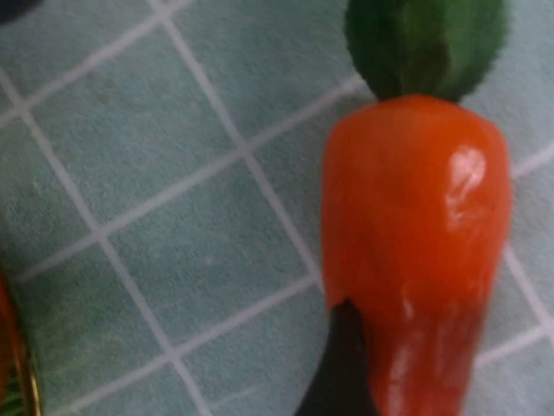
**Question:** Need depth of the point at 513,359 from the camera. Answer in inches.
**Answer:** ~5.8 in

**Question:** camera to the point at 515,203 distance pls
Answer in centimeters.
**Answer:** ~14.4 cm

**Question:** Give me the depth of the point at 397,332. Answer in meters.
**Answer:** ~0.112 m

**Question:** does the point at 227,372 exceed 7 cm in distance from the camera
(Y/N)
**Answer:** Y

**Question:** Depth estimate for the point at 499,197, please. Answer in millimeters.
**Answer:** ~112 mm

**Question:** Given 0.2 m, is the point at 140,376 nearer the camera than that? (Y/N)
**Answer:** Y

